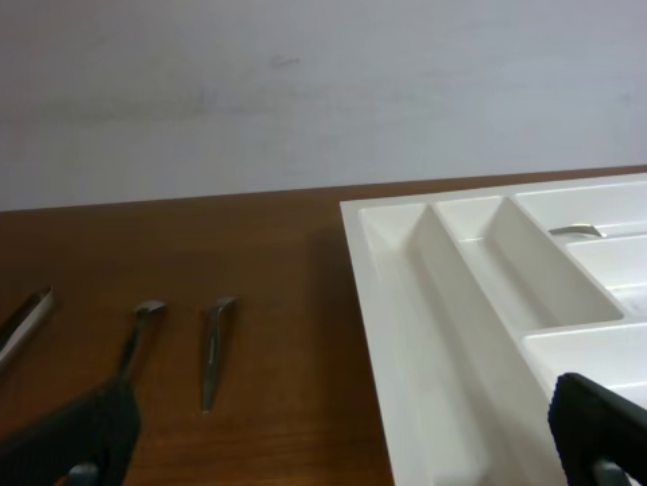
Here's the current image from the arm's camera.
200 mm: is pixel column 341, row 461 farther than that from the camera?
yes

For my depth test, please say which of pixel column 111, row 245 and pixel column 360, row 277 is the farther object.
Pixel column 111, row 245 lies farther out.

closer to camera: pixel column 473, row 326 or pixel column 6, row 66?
The closer one is pixel column 473, row 326.

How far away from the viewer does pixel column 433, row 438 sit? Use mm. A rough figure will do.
Its depth is about 273 mm.

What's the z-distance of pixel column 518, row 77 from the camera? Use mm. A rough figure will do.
Roughly 550 mm from the viewpoint.

